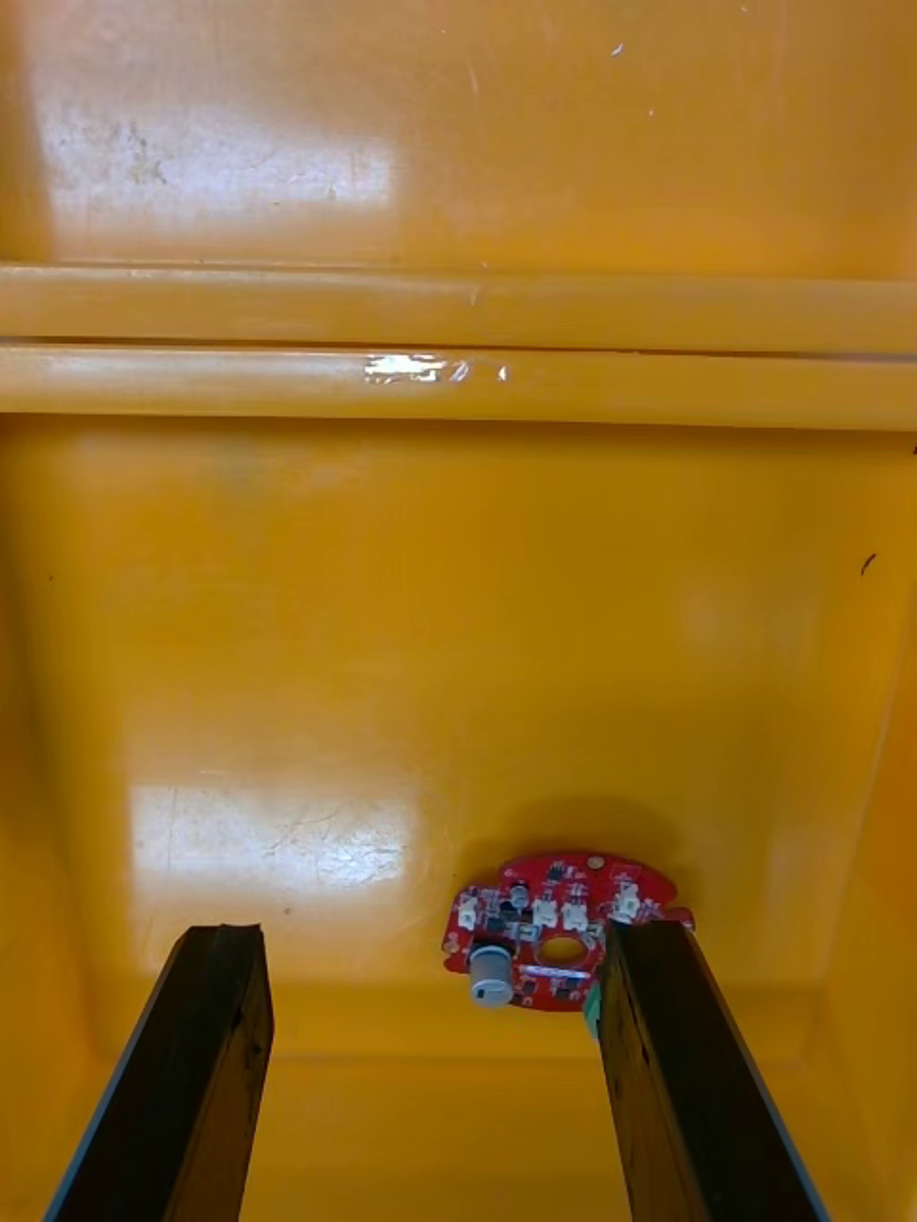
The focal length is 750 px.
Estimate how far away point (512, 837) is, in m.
0.28
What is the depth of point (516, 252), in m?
0.22
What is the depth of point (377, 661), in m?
0.26
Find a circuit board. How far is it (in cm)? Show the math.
Position in the image: (554, 930)
Edge pixels: (470, 987), (637, 863)
Span in the image = √((637 - 470)² + (987 - 863)²) = 208 px
True span ≈ 7.7 cm
Distance = focal length × true span / span in the image = 750 × 7.7 / 208 = 27.8 cm
